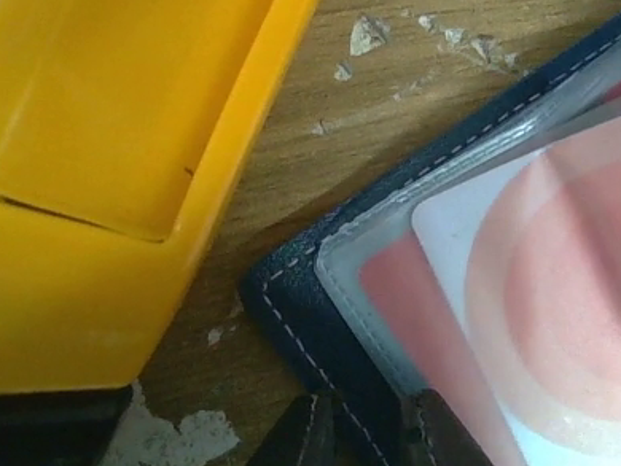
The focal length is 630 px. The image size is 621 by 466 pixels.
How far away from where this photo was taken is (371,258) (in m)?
0.094

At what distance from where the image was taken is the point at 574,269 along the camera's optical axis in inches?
3.46

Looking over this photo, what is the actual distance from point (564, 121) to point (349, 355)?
4.9 centimetres

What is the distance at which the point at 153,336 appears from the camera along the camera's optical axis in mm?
62

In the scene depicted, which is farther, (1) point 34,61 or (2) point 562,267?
(2) point 562,267

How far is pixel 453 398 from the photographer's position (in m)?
0.094

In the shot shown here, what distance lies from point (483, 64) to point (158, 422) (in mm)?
74

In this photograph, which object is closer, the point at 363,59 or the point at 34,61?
the point at 34,61

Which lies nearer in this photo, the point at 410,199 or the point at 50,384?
the point at 50,384

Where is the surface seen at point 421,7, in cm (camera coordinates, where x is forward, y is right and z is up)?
(9.4, 1.7, 3.5)

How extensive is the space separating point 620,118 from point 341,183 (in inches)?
1.65

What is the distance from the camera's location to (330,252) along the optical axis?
94 millimetres

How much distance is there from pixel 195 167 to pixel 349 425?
0.055 metres

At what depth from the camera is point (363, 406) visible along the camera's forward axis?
9.6 centimetres

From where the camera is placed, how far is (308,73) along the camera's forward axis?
93 mm

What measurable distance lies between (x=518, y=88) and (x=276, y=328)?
0.173 ft

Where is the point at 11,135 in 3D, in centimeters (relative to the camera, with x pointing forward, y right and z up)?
(4.7, -2.2, 0.7)

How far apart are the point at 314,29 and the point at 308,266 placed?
3.6cm

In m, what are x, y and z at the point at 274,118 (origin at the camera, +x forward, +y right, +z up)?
(0.093, -0.005, 0.017)

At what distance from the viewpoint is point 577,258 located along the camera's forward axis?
8.8 centimetres

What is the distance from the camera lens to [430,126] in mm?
96
